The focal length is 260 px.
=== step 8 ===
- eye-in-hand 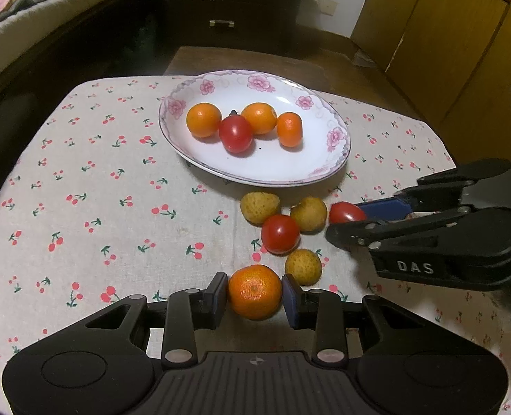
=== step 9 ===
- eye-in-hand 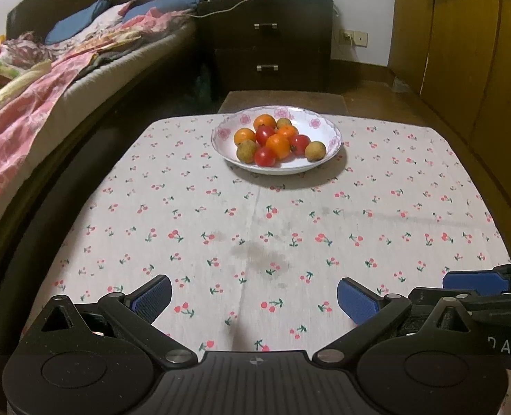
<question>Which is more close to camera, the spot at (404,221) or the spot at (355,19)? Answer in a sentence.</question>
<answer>Of the spot at (404,221) and the spot at (355,19), the lower depth value goes to the spot at (404,221).</answer>
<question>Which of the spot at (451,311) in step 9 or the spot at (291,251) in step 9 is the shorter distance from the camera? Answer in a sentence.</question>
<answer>In the depth comparison of the spot at (451,311) in step 9 and the spot at (291,251) in step 9, the closer one is the spot at (451,311) in step 9.</answer>
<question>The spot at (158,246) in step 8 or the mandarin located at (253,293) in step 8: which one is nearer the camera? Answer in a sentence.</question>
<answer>Depth-wise, of the spot at (158,246) in step 8 and the mandarin located at (253,293) in step 8, the nearer is the mandarin located at (253,293) in step 8.</answer>
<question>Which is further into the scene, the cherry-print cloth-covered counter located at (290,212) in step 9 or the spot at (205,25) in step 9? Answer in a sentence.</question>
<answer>Comparing the spot at (205,25) in step 9 and the cherry-print cloth-covered counter located at (290,212) in step 9, the more distant object is the spot at (205,25) in step 9.</answer>
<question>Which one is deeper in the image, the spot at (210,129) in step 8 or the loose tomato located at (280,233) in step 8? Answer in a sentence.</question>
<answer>Ranking the loose tomato located at (280,233) in step 8 and the spot at (210,129) in step 8 by depth, the farther comes out as the spot at (210,129) in step 8.</answer>
